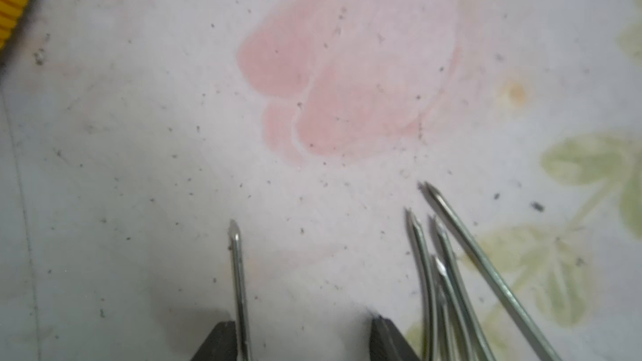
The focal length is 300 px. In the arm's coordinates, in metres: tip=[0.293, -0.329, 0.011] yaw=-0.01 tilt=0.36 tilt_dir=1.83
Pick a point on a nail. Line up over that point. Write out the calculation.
Nail: at (244, 343)
Where the gripper would land: (304, 330)
Error right in the image ~ -0.020 m
Error up in the image ~ -0.004 m
Image right, in the arm's axes = (cos(yaw), sin(yaw)) = (cos(-0.01), sin(-0.01)) = (1.000, -0.010)
Image up, in the arm's axes = (-sin(yaw), cos(yaw)) = (0.010, 1.000)
Move = error right * image right + error up * image up = -0.020 * (1.000, -0.010) + (-0.004) * (0.010, 1.000) = (-0.020, -0.004) m
Target = tip + move = (0.293, -0.329) + (-0.020, -0.004) = (0.273, -0.333) m
Distance to move = sqrt((-0.020)**2 + (-0.004)**2) = 0.02040 m
Lined up to begin with (within 0.02 m)? 0.02040 >= 0.02, so no
